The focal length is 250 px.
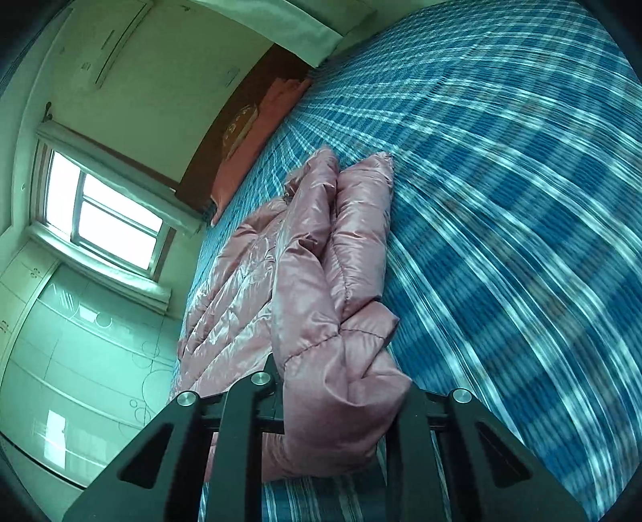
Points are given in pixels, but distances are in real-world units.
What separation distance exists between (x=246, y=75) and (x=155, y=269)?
1.918 metres

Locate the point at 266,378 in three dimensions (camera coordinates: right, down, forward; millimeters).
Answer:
(-20, 39, 79)

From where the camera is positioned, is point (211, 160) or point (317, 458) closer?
point (317, 458)

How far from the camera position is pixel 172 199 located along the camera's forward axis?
1562 mm

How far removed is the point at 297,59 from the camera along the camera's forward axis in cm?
117.5

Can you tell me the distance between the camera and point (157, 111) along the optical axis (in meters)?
1.220

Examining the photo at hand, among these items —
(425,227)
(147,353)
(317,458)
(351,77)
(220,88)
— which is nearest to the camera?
(317,458)

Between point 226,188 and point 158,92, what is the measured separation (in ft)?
3.534

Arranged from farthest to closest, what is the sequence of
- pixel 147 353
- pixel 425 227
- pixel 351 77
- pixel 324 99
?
pixel 147 353, pixel 324 99, pixel 351 77, pixel 425 227

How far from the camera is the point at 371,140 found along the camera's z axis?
0.242 metres

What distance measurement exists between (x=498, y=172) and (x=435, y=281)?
0.075 metres

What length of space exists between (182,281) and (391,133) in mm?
2405

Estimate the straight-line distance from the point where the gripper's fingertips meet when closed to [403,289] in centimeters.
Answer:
5.2

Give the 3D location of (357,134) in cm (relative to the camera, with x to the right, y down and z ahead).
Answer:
(4.2, -17.2, 27.7)

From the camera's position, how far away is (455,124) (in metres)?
0.146

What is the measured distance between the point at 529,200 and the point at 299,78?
1705 mm

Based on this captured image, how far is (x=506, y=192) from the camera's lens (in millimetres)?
99

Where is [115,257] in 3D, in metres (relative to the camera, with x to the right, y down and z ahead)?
(-2.196, -0.124, 1.879)

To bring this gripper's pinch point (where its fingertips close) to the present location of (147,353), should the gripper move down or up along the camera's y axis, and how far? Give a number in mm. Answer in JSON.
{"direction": "down", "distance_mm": 770}

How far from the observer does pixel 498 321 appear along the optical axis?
85 mm

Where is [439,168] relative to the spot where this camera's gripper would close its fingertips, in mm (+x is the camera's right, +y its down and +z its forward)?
(79, -107, 18)

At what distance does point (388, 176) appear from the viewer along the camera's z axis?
175 mm

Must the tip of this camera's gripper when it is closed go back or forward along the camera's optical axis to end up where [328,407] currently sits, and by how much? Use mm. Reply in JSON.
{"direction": "back", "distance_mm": 67}

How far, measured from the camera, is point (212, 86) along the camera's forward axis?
4.070 ft

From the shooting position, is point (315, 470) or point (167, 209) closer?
point (315, 470)

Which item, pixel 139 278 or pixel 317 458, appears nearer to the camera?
pixel 317 458

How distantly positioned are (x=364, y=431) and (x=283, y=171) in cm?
50.7
